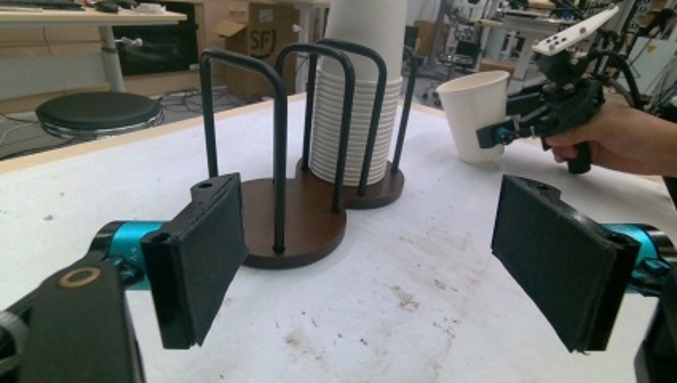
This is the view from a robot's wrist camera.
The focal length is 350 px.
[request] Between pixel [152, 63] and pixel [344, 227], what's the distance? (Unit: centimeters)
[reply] 276.2 centimeters
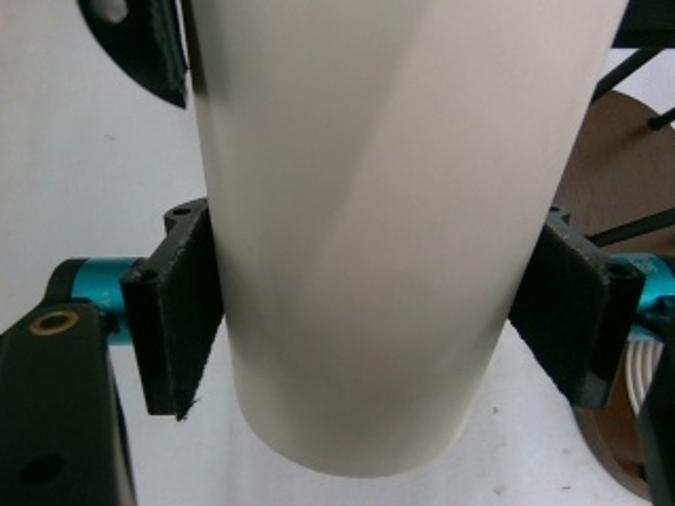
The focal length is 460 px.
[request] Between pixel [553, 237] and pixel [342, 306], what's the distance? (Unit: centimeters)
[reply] 4.3 centimeters
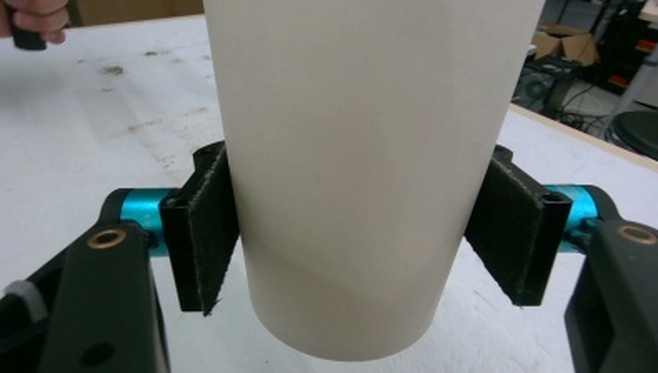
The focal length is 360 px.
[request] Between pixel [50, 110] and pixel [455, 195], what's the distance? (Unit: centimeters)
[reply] 39.1 centimeters
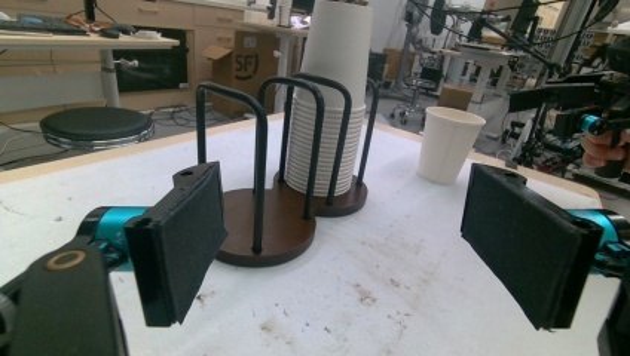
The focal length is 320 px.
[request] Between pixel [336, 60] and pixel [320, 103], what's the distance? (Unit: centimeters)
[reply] 5.7 centimeters
